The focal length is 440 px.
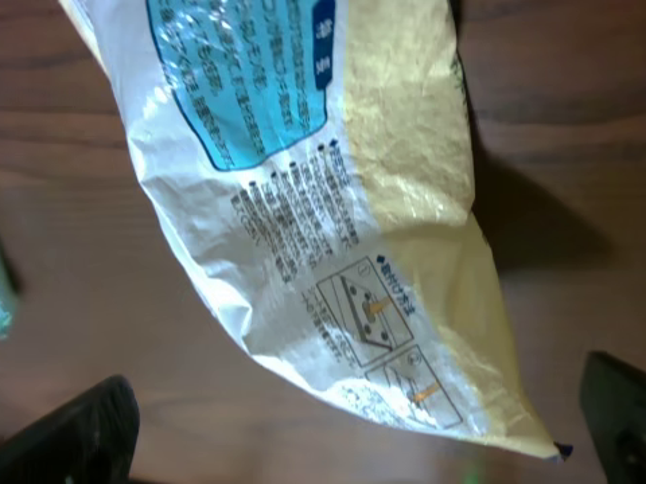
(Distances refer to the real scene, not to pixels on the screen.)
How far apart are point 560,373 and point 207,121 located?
20.0 centimetres

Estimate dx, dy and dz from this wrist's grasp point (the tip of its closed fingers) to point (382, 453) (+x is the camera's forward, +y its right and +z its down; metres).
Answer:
(0.217, 0.039, 0.118)

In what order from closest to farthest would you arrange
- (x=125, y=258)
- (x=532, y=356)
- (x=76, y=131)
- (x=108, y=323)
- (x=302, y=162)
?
(x=302, y=162) → (x=76, y=131) → (x=532, y=356) → (x=125, y=258) → (x=108, y=323)

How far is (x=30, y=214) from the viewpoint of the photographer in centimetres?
23.0

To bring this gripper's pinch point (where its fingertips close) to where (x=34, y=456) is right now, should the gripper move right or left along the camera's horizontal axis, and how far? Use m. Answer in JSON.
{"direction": "left", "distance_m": 0.049}

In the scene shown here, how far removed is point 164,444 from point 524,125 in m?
0.399

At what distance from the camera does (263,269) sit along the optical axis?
127mm

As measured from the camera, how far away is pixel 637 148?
0.132m

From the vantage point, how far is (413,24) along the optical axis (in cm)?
12.1

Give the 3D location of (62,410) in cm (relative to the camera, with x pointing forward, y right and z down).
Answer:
(7.8, -4.5, 2.9)

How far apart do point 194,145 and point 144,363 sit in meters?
0.237

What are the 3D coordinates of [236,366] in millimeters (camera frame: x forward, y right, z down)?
(279, -54, 79)

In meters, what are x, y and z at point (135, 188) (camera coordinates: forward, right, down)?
(0.199, -0.084, -0.024)

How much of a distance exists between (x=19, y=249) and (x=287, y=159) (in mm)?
211

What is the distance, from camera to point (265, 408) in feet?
1.007

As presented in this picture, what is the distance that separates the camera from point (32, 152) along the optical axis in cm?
20.0

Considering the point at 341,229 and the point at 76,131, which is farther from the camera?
the point at 76,131

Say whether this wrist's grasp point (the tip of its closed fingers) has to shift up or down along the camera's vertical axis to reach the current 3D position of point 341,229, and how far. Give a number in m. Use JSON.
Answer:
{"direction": "up", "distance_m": 0.038}

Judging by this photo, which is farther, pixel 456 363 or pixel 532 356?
pixel 532 356

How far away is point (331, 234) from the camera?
12.3cm

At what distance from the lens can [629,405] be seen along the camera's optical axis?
0.246ft

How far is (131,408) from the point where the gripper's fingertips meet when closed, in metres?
0.046

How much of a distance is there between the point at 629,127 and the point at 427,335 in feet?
0.295

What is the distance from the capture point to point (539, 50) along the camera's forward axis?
122 mm

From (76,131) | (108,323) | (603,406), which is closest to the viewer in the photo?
(603,406)

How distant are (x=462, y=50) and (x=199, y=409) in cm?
30.6
